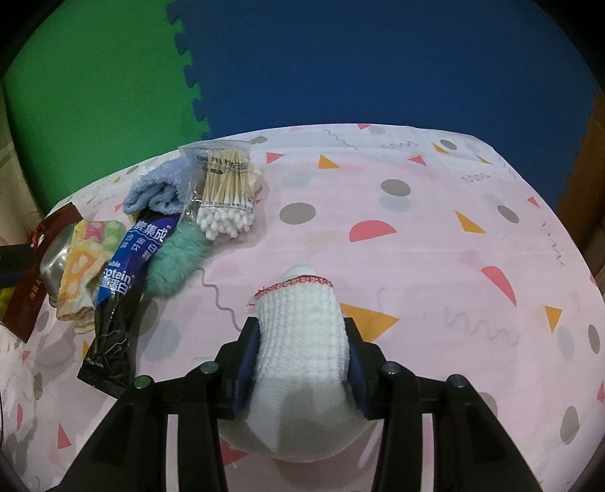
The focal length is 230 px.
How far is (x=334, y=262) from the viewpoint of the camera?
159mm

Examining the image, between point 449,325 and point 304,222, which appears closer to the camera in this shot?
point 449,325

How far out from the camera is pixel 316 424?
0.069 m

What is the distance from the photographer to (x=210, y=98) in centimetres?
32.6

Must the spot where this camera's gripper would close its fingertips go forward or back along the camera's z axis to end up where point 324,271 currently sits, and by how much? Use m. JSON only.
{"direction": "forward", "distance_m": 0.025}

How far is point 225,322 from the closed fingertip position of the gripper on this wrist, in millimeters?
47

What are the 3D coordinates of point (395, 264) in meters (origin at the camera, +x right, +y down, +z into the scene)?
(0.067, 0.002, 0.151)

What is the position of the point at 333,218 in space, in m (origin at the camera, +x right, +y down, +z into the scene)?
(0.029, -0.035, 0.189)

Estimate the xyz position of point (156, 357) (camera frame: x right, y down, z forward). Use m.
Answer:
(-0.092, 0.063, 0.122)

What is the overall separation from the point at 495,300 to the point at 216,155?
0.838 ft

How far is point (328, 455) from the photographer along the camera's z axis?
0.225 feet

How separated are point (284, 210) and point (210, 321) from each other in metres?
0.115

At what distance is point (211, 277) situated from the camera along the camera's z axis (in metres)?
0.162

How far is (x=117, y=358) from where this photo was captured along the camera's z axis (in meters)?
0.103

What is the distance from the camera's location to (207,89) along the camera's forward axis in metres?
0.312

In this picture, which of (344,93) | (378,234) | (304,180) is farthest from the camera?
(344,93)

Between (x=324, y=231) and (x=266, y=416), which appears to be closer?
(x=266, y=416)

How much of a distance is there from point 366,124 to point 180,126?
1.151 feet

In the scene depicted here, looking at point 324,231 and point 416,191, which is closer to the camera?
point 324,231

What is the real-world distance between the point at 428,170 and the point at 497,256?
140 mm

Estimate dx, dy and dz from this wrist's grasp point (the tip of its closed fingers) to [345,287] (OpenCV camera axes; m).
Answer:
(0.028, -0.020, 0.015)

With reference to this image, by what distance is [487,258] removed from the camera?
0.142m

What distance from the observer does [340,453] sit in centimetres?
8.2

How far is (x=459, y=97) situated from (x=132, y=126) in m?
0.659

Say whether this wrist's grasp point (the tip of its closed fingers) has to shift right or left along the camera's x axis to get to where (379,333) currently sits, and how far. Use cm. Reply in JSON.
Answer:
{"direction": "right", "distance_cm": 4.5}

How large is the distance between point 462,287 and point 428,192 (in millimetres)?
118

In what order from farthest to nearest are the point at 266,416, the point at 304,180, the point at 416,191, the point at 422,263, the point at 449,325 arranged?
1. the point at 304,180
2. the point at 416,191
3. the point at 422,263
4. the point at 449,325
5. the point at 266,416
